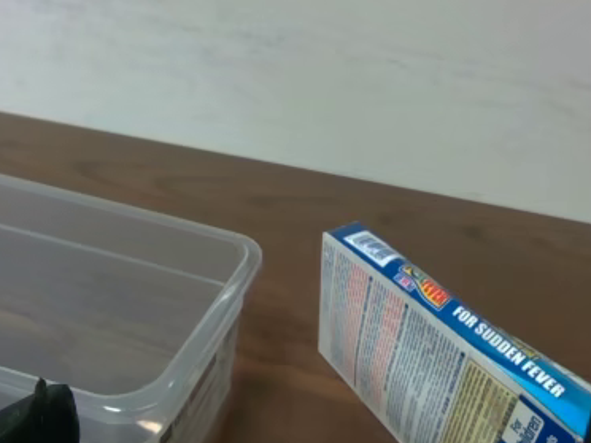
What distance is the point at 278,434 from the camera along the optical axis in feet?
0.95

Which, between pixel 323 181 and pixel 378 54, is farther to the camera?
pixel 323 181

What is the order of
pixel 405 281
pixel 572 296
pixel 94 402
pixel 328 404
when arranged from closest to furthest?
pixel 94 402
pixel 405 281
pixel 328 404
pixel 572 296

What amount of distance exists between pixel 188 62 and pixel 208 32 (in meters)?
0.04

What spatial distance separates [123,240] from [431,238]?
0.31 metres

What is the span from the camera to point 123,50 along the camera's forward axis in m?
0.61

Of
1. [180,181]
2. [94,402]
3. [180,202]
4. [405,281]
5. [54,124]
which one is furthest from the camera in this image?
[54,124]

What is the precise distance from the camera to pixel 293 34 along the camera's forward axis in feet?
1.84

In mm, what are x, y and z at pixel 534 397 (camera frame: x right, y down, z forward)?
(96, 71, 198)

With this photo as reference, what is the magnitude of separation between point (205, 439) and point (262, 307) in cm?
12.3

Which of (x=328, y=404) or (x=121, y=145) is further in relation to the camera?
(x=121, y=145)

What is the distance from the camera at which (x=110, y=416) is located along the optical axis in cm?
18.6

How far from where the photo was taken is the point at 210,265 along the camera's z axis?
0.30 m

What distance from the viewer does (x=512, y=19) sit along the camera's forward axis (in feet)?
1.67

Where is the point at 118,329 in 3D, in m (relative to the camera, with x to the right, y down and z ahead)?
(-0.115, 0.071, 0.343)

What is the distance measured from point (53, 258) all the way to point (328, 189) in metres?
0.32

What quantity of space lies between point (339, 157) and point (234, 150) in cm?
12.8

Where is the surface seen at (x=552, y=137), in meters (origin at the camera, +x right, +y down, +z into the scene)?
(0.282, -0.092, 0.550)

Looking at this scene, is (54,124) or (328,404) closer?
(328,404)

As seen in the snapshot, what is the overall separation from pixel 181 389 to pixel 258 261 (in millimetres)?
87

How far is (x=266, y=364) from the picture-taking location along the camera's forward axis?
338 mm

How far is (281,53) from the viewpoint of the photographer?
1.882 feet

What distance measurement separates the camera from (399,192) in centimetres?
59.8
